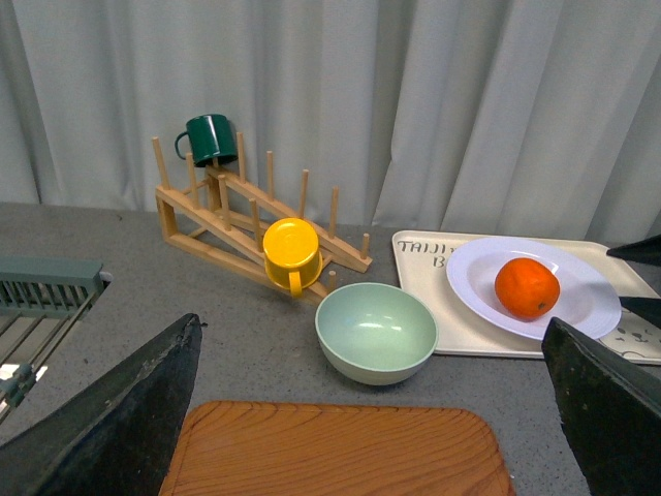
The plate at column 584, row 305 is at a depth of 572 mm.
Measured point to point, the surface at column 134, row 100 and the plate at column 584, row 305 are 749 mm apart.
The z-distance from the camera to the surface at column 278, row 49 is 605 mm.
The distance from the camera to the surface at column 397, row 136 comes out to 643 mm.
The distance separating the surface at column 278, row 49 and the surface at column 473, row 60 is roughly 290 mm.
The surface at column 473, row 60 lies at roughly 607 mm from the camera.
